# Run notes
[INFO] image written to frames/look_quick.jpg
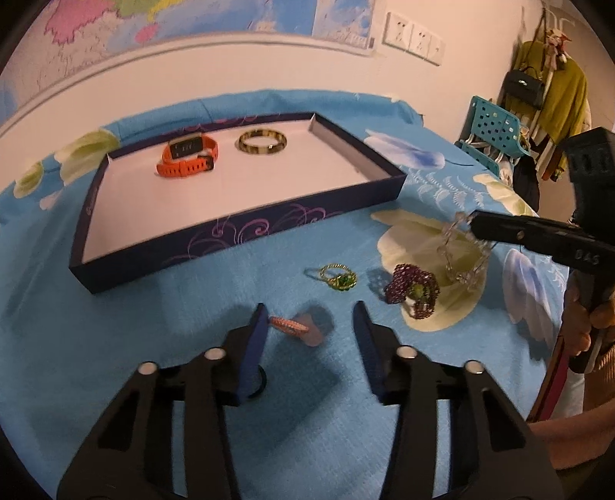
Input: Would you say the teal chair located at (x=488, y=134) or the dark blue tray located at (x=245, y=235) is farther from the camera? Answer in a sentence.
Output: That would be the teal chair.
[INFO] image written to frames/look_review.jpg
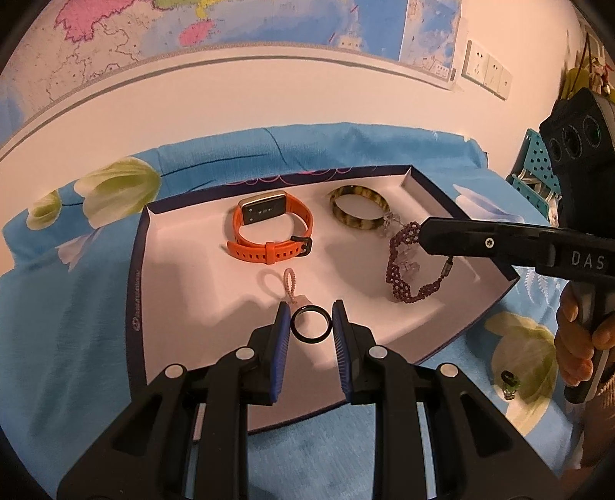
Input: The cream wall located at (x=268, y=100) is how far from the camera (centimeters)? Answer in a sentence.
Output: I'd estimate 24.5 cm.
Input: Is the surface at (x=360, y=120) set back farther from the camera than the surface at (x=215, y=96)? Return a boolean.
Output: true
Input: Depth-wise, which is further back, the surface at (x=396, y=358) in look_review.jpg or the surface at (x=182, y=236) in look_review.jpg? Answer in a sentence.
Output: The surface at (x=182, y=236) in look_review.jpg is deeper.
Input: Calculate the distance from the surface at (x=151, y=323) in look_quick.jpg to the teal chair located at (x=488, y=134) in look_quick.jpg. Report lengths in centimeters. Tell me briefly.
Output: 108.6 cm or so.
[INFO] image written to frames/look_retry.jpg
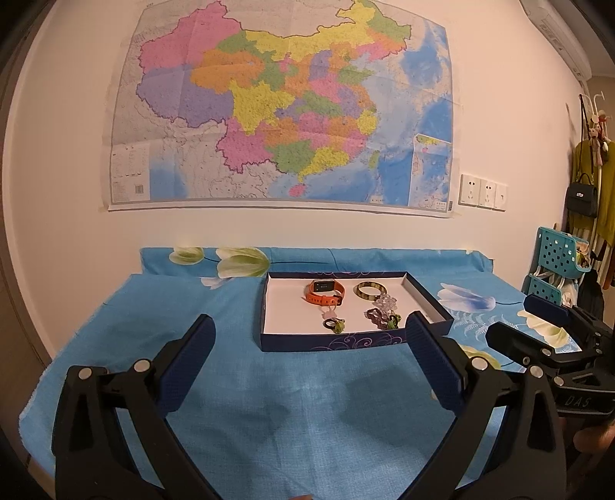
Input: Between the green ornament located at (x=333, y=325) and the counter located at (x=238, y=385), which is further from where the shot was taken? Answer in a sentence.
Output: The green ornament is further away.
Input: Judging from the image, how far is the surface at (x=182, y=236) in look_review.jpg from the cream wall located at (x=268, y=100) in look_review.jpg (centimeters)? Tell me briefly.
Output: Roughly 18.9 cm.
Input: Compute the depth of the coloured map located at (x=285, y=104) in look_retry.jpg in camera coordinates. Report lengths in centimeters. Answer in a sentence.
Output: That's 44.0 cm.
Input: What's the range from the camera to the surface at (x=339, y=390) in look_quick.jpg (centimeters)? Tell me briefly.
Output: 11.2 cm or so.
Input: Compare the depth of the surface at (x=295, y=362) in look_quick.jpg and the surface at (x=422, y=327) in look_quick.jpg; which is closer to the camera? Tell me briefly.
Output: The surface at (x=295, y=362) in look_quick.jpg.
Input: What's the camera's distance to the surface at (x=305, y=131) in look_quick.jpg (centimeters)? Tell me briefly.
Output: 32.0 cm.
